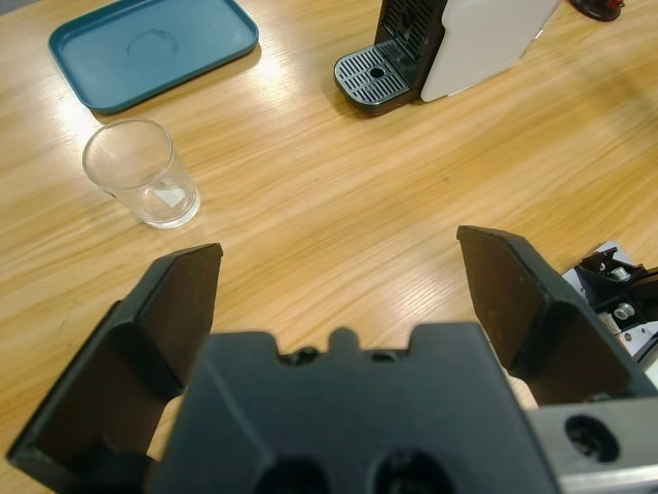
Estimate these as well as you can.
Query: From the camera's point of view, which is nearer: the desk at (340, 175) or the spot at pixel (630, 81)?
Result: desk at (340, 175)
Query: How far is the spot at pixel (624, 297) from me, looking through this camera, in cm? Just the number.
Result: 30.4
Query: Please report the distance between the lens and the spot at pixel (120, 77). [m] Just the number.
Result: 0.373
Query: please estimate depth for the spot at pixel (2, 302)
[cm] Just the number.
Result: 28.8
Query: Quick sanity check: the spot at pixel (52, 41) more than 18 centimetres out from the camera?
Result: yes
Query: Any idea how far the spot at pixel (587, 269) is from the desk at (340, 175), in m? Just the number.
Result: 0.299
